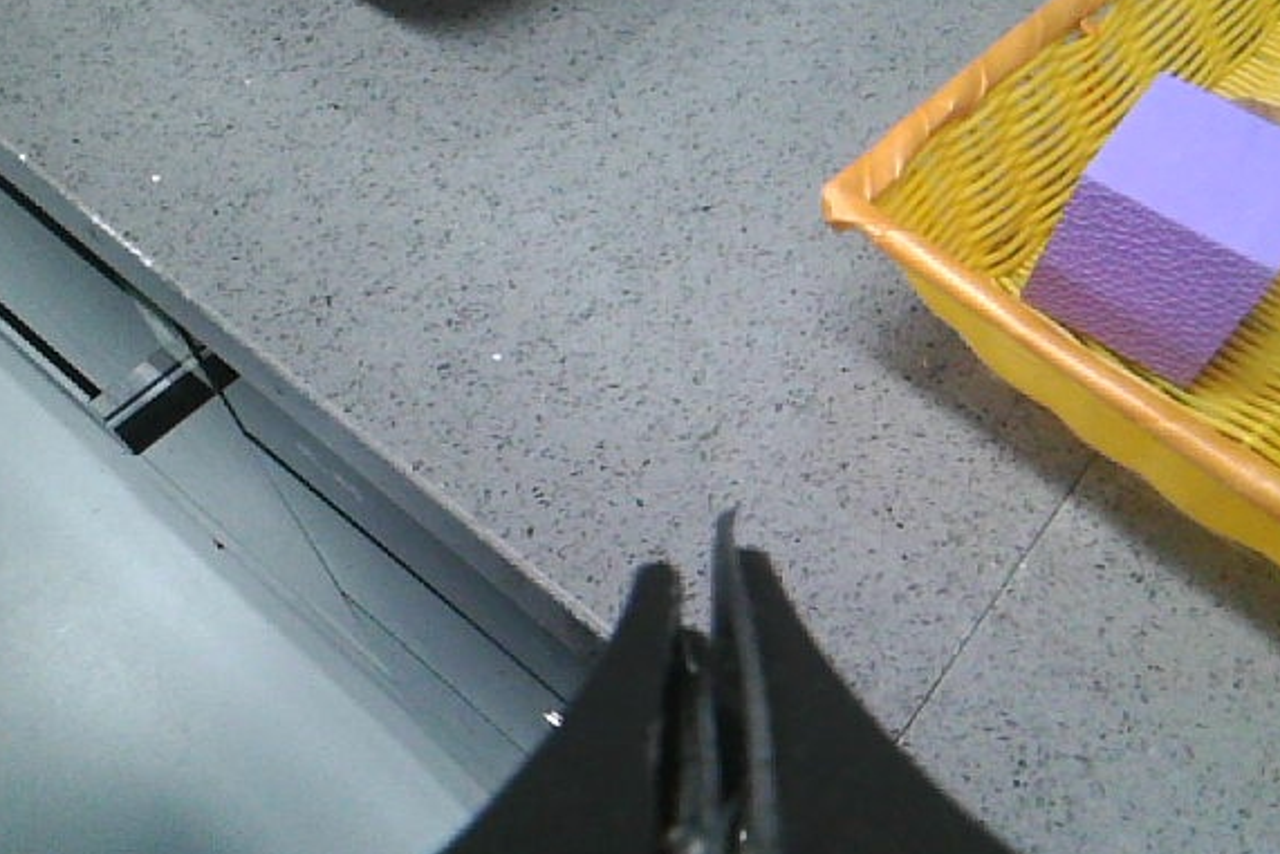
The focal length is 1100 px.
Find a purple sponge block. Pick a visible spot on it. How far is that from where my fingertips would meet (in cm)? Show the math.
Where the fingertips would meet: pixel (714, 644), depth ≈ 11.7 cm
Purple sponge block: pixel (1189, 211), depth ≈ 31.6 cm
Forward = object depth - fingertip depth = 31.6 - 11.7 = 19.9 cm
Right of the fingertips ≈ 14.0 cm
Down from the fingertips ≈ -6.9 cm
Total distance = √(forward² + right² + down²) = √(19.9² + 14.0² + (-6.9)²) = 25.3 cm
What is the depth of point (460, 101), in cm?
45.6
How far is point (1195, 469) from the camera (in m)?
0.284
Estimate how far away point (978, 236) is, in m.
0.368
